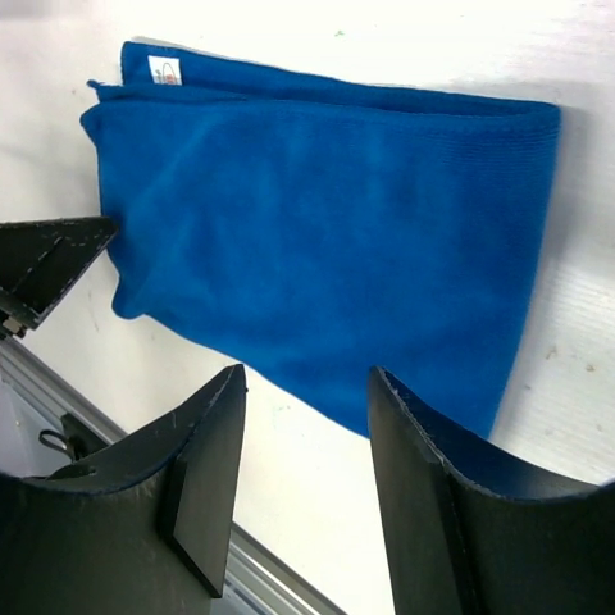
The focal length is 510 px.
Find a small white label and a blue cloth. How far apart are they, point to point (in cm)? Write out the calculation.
Small white label: at (164, 69), depth ≈ 28.3 cm
Blue cloth: at (323, 229), depth ≈ 24.0 cm
Gap in the image plane ≈ 13.3 cm
Depth gap = 28.3 - 24.0 = 4.3 cm
Straight-line distance = √(gap in the image plane² + depth gap²) = √(13.3² + 4.3²) = 14.0 cm
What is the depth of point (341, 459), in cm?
31.3
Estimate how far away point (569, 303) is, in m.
0.193
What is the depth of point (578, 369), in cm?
20.0
